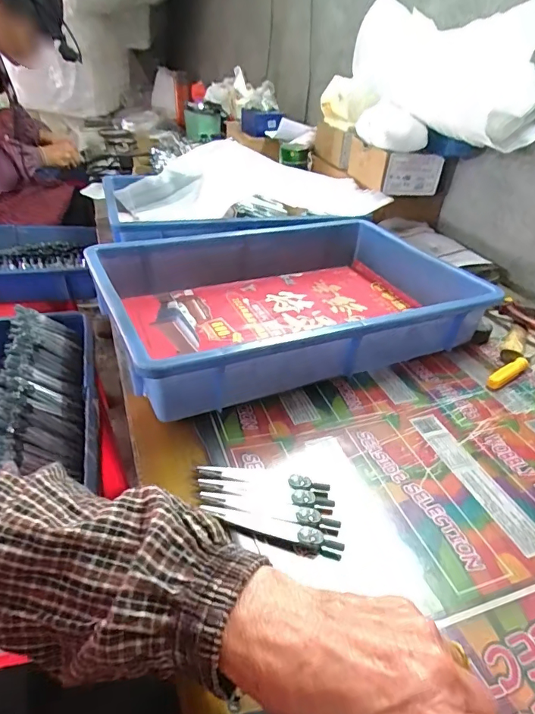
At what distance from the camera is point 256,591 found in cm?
21.4

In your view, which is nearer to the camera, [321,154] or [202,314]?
[202,314]

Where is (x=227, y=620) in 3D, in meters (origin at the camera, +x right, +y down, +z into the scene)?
(-0.018, 0.117, 0.200)

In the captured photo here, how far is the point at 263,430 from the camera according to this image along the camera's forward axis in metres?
0.426

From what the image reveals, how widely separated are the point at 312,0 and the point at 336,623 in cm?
136.9

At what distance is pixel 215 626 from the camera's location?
19.9cm

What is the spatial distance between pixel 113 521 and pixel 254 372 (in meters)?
0.202

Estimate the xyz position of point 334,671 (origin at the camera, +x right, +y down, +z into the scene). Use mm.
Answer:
(28, 130, 187)

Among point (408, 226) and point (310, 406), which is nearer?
point (310, 406)

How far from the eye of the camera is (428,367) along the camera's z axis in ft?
1.745

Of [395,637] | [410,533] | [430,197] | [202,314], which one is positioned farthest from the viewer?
[430,197]

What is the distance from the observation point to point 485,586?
12.30 inches

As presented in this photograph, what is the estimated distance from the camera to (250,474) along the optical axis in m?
0.374

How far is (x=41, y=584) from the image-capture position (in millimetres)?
225

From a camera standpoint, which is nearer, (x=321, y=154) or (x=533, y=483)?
(x=533, y=483)

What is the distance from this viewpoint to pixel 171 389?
0.378 m

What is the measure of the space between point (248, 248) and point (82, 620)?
524mm

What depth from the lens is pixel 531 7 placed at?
0.614 m

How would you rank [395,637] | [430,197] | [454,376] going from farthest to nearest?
1. [430,197]
2. [454,376]
3. [395,637]

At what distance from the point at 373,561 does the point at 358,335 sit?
20.9 centimetres

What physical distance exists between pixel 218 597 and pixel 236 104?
1499 millimetres

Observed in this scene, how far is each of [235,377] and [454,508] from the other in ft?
0.697

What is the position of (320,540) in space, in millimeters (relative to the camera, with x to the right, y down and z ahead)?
(38, 131, 322)
